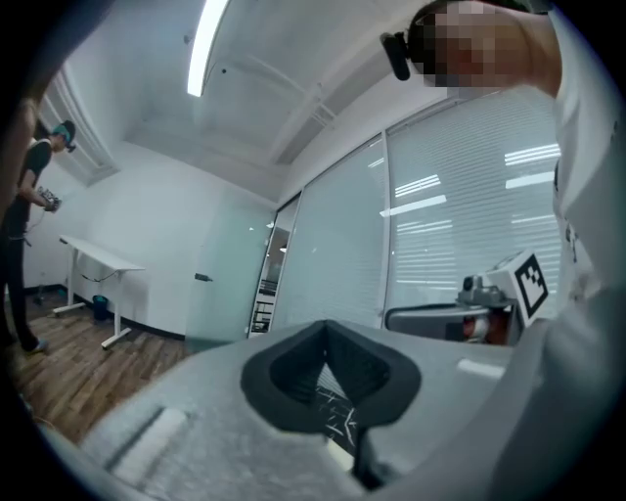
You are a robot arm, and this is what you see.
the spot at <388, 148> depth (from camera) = 0.79 meters.
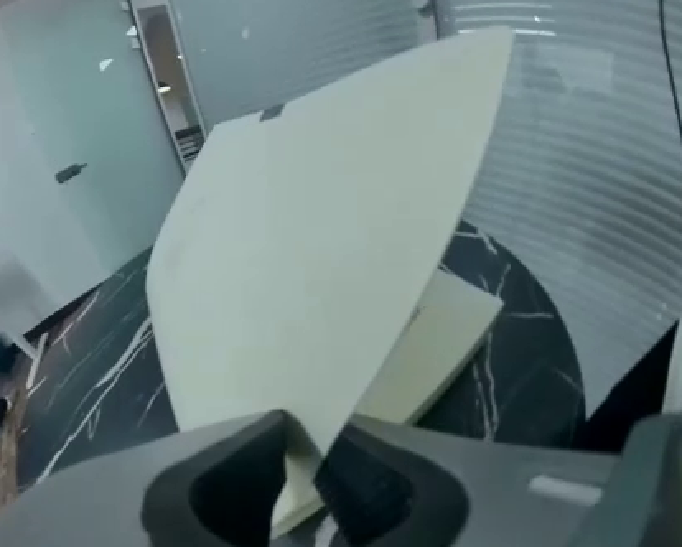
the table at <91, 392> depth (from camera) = 0.19 meters.
